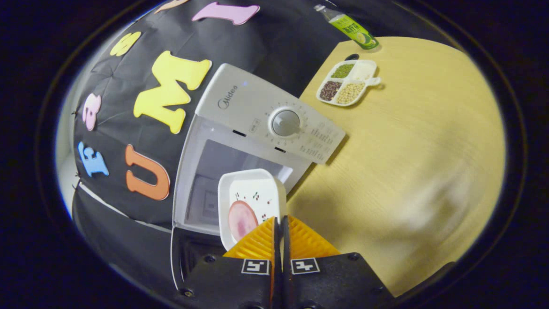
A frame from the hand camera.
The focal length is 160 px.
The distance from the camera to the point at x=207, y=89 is 15.2 centimeters.
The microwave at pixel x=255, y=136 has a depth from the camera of 20.0 centimeters.
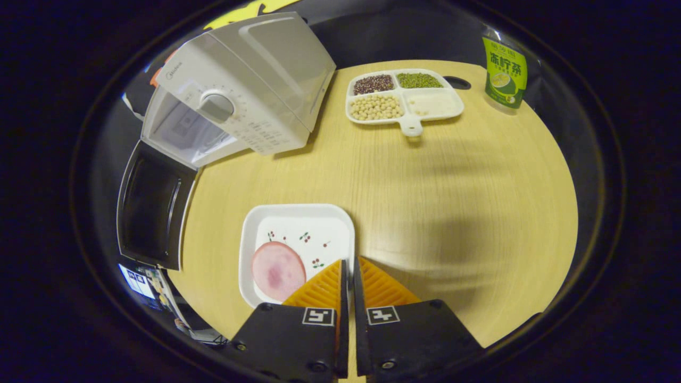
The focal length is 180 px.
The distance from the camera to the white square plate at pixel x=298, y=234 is 16.6 centimeters.
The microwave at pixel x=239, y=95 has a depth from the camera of 10.5 centimeters.
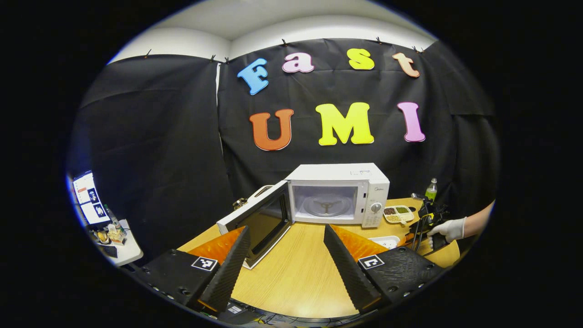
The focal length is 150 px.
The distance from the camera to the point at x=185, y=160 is 75.8 centimeters.
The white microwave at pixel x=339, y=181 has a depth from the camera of 48.3 centimeters.
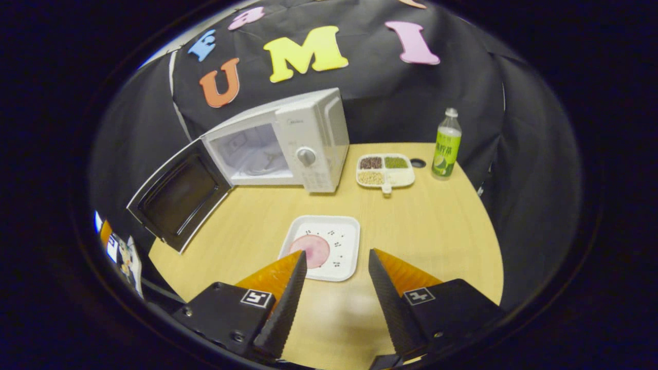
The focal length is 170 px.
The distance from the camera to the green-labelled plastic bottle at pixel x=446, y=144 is 28.6 centimeters.
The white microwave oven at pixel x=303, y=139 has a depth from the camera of 29.3 centimeters.
